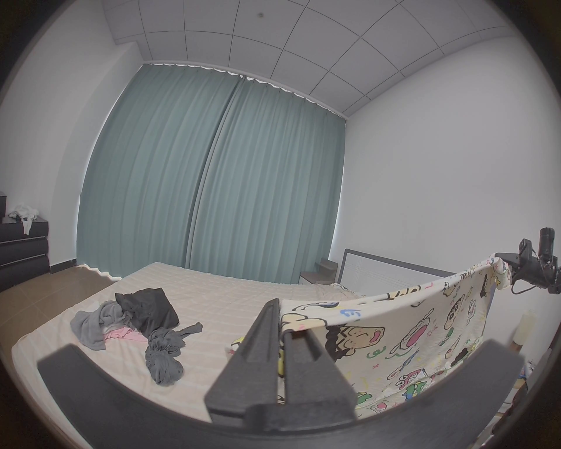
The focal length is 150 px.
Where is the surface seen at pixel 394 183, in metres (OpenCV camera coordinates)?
(1.093, -0.393, 1.208)

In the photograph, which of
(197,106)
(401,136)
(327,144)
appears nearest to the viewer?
(401,136)

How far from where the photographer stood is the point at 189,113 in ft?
4.44

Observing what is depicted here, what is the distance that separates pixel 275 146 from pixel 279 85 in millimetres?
1014

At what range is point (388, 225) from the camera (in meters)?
1.21

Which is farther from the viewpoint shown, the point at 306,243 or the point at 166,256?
the point at 306,243

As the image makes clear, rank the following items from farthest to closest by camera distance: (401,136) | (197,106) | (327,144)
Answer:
(327,144) → (197,106) → (401,136)

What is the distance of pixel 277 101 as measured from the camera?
170.5 cm

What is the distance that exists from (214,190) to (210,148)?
0.48 metres

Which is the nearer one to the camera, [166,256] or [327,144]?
[166,256]

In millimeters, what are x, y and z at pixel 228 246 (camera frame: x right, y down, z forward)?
(-553, 242, 1580)

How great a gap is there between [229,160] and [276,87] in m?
1.34

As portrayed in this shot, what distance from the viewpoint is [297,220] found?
183.4 centimetres

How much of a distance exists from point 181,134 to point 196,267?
148.6cm

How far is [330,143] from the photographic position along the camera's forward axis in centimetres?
197.7

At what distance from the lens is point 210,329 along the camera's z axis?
1.923 ft

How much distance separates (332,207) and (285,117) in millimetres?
1377

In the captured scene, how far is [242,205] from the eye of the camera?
1.62 metres

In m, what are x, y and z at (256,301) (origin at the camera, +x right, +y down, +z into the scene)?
(-0.164, 0.544, 0.984)

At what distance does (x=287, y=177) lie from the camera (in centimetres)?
177.4

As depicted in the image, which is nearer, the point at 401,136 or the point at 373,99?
the point at 401,136

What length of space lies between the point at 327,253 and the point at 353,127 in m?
1.92

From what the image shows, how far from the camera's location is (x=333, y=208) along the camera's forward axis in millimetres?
2020
